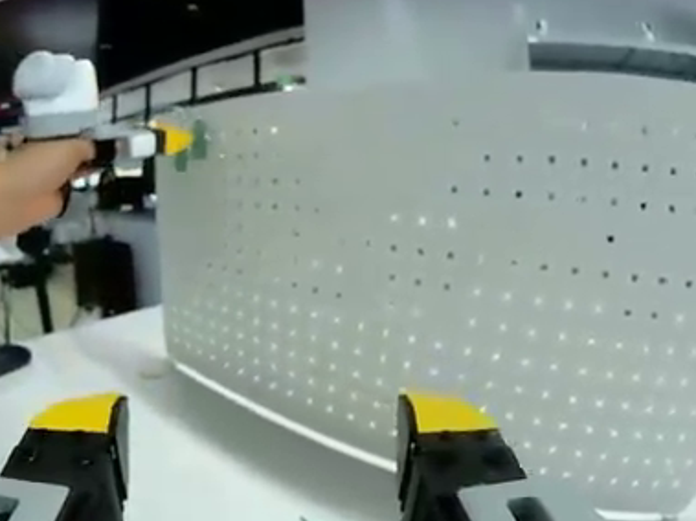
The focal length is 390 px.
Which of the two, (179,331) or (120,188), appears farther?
(120,188)

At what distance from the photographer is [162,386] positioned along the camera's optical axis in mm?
470

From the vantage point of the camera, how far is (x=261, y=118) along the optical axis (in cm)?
36.9

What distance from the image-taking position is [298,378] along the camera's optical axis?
1.333ft

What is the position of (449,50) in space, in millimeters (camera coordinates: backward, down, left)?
(-2409, -1432, -783)

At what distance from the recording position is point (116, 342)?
1.869 feet

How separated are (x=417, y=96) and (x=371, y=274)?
155mm

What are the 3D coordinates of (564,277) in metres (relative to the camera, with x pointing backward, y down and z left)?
(-0.261, 0.017, -0.165)

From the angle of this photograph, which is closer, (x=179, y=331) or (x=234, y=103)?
(x=234, y=103)

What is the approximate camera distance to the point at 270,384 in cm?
43.0

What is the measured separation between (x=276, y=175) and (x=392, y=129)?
0.129m

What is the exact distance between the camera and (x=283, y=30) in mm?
3371

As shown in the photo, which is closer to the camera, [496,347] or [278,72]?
[496,347]

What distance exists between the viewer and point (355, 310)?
0.357 metres

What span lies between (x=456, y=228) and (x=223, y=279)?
10.78 inches

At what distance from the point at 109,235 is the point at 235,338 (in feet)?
8.514

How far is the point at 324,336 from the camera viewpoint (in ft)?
1.247

